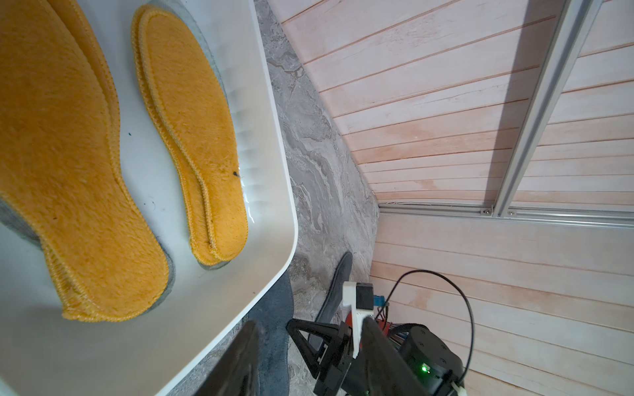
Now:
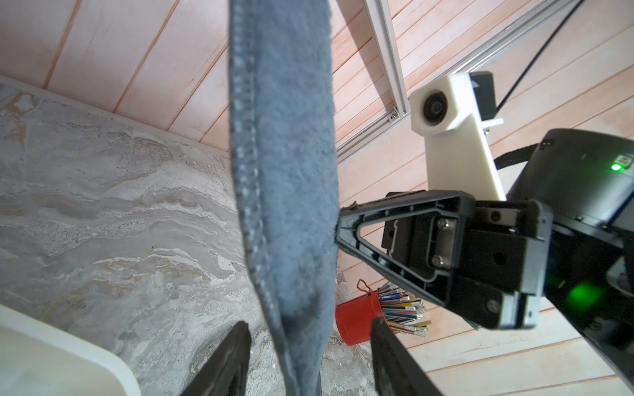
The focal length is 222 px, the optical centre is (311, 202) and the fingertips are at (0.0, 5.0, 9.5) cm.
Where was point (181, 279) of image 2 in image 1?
[302, 210]
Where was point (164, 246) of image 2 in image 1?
[305, 187]
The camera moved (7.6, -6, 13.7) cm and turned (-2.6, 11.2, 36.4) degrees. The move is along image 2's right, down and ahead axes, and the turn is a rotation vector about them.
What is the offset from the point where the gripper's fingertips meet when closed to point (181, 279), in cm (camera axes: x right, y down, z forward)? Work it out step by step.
Same point in image 1: (302, 210)
Lens distortion: small
Without the rotation = (302, 210) rotated by (2.6, -11.2, -36.4) degrees = (264, 218)
Shift in x = 264 − 181 = 83 px
Pixels from centre = 264 − 311 = -47 px
Depth = (focal length × move right − pixels from centre × move ahead) / shift = (222 × 7.6 − (-47) × 13.7) / 83 = (1687.2 − (-643.9)) / 83 = 2331.1 / 83 = 28.1 cm
Right of the camera ≈ -16.5 cm
Down from the camera ≈ 9.1 cm
Offset = (right, down, depth) − fingertips = (-16.5, 9.1, 28.1) − (0.0, 5.0, 9.5) = (-16.5, 4.1, 18.6) cm
Would the fingertips close on that exact spot? no
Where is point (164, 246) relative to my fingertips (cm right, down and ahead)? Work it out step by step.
Same point in image 1: (305, 187)
Lens distortion: small
Without the rotation = (305, 187) rotated by (2.6, -11.2, -36.4) degrees = (252, 197)
Shift in x = 252 − 164 = 88 px
Pixels from centre = 252 − 311 = -59 px
Depth = (focal length × move right − pixels from centre × move ahead) / shift = (222 × 7.6 − (-59) × 13.7) / 88 = (1687.2 − (-808.3)) / 88 = 2495.5 / 88 = 28.4 cm
Right of the camera ≈ -18.7 cm
Down from the camera ≈ 5.2 cm
Offset = (right, down, depth) − fingertips = (-18.7, 5.2, 28.4) − (0.0, 5.0, 9.5) = (-18.7, 0.2, 18.9) cm
Would the fingertips close on that exact spot? no
